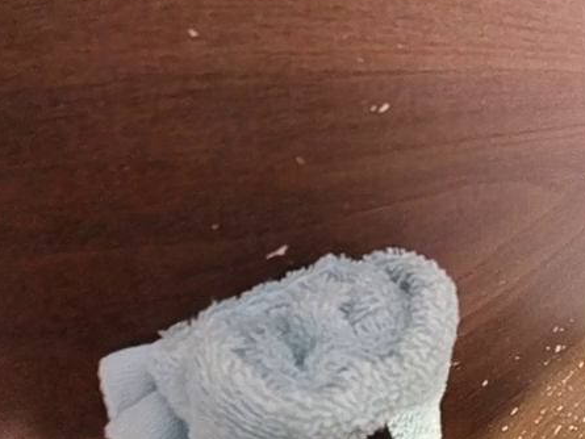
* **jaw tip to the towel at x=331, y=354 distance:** 1.2 inches
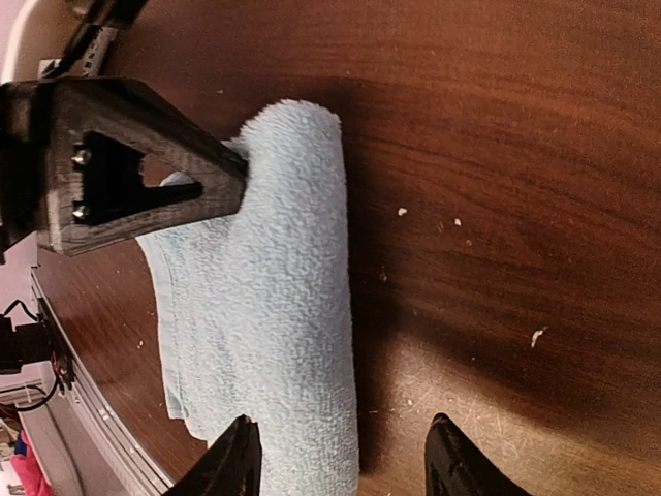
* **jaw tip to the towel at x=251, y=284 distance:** 2.3 inches
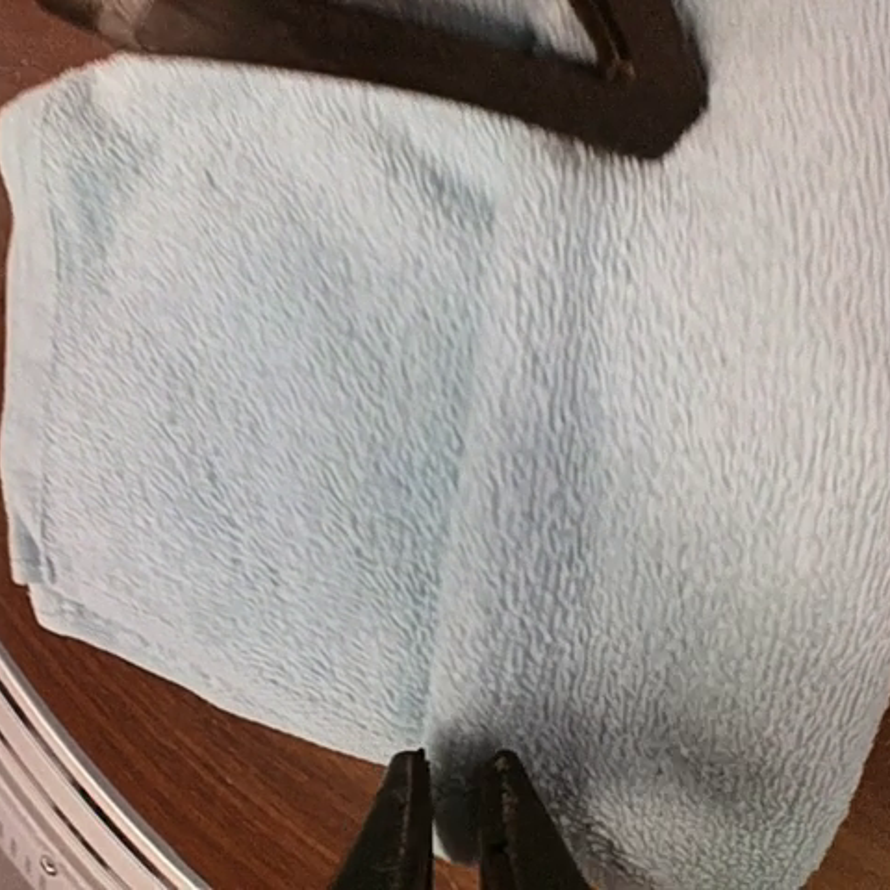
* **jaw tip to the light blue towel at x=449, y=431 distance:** 2.3 inches
